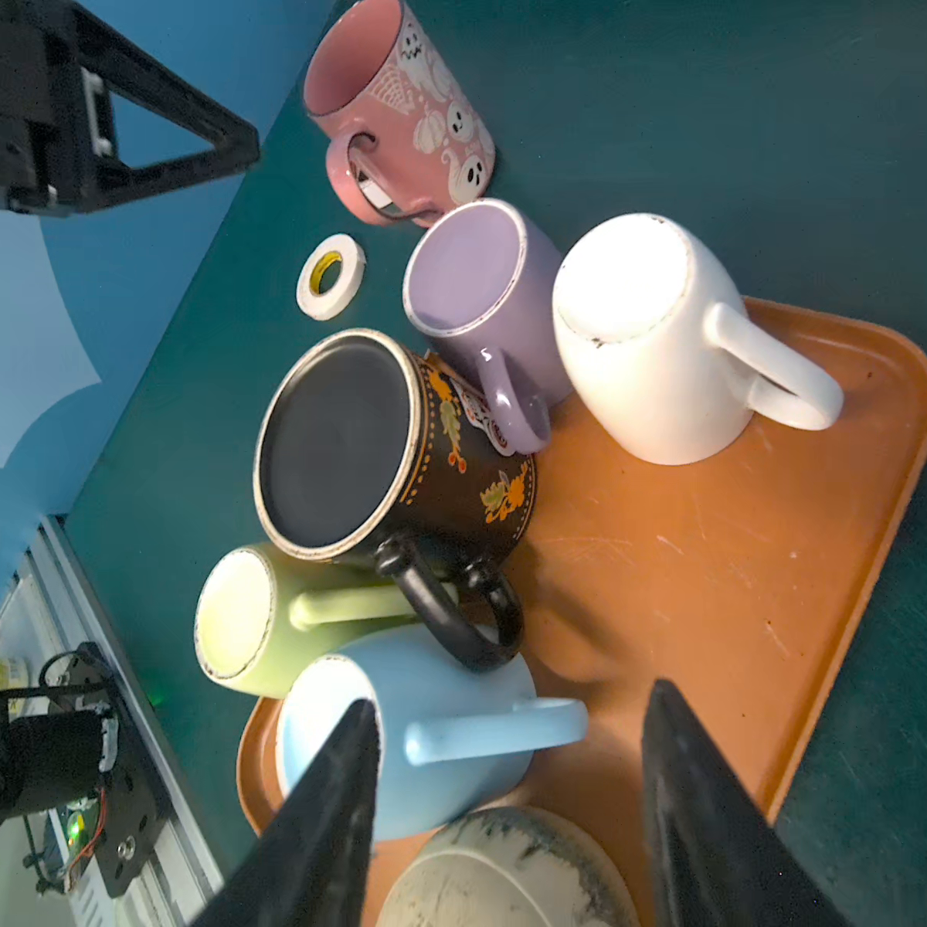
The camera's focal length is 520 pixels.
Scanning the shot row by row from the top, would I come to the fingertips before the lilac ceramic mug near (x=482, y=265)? No.
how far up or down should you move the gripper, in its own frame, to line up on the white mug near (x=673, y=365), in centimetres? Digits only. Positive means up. 2.3
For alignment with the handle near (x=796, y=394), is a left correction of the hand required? No.
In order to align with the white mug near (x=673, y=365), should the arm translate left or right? right
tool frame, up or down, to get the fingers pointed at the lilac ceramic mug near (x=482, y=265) up
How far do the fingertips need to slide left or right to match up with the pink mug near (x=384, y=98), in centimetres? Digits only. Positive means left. 6.2
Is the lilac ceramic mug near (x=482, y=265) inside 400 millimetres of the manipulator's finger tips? Yes.
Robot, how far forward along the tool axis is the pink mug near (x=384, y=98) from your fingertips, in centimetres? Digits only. 30.1
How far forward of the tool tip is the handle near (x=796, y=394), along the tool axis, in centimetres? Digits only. 12.2
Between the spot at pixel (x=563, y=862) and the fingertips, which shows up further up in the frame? The fingertips.
